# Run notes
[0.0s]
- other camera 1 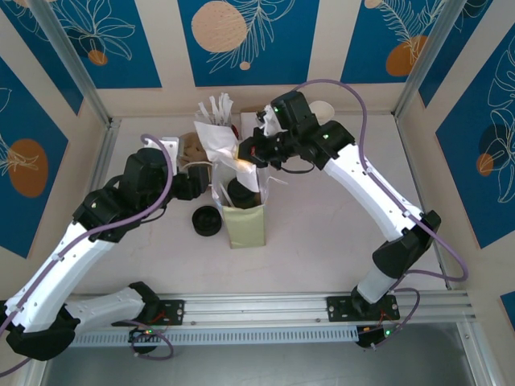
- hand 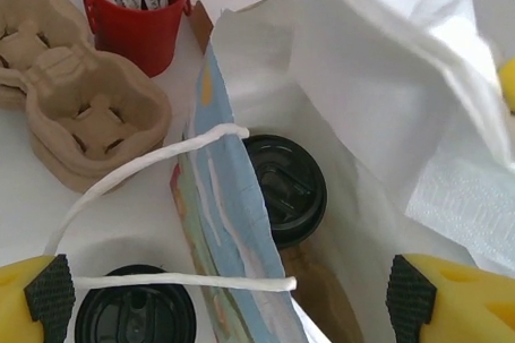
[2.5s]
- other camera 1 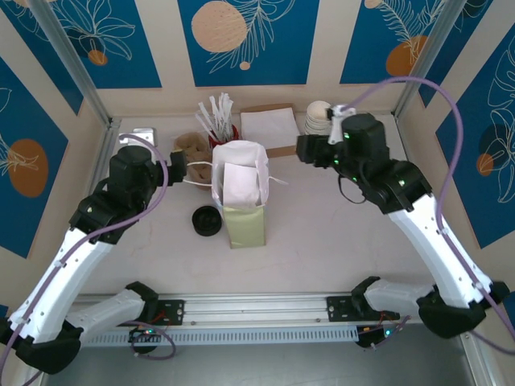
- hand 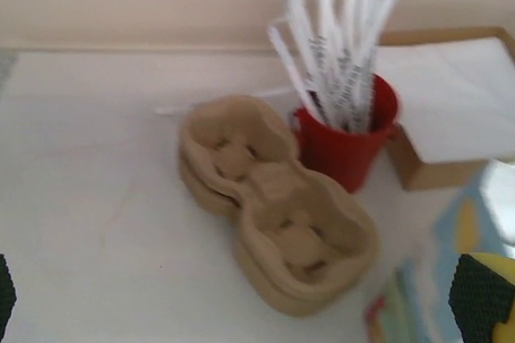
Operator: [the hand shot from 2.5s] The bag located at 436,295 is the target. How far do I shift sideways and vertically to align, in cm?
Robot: Right 12 cm / down 14 cm.
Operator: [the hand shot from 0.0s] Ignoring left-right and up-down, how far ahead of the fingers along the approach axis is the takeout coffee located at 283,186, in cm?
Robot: Approx. 21 cm.
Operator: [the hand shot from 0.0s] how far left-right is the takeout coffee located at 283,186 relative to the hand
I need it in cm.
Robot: Right 4 cm.
